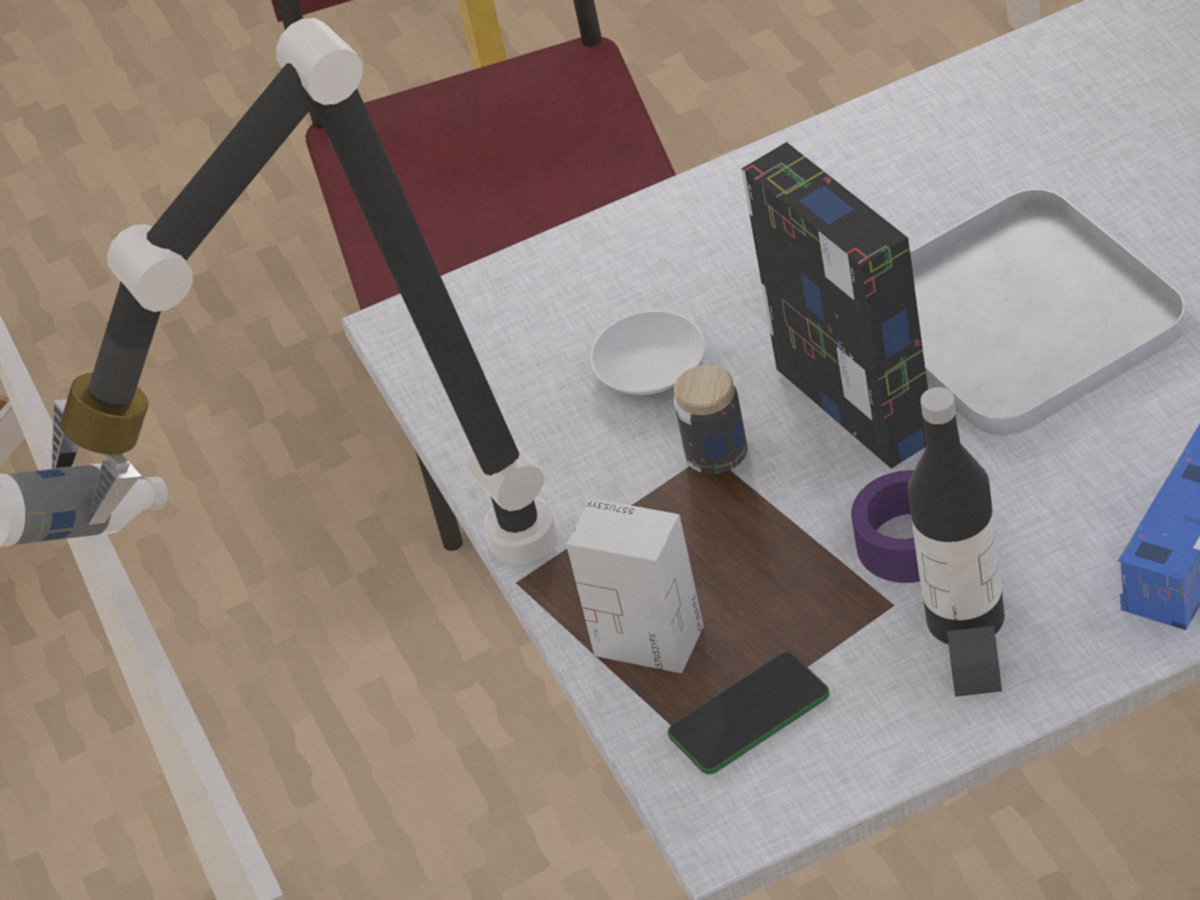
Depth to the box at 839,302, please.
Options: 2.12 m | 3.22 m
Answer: 3.22 m
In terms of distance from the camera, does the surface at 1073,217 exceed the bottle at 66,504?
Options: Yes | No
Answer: Yes
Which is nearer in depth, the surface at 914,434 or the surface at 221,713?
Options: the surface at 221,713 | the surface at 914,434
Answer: the surface at 914,434
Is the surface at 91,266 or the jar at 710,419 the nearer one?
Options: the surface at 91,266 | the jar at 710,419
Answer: the jar at 710,419
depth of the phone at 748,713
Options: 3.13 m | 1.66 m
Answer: 3.13 m
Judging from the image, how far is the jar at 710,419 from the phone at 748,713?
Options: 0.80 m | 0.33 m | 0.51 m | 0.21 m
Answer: 0.33 m
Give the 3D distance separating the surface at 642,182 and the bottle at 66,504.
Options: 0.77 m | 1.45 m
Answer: 1.45 m
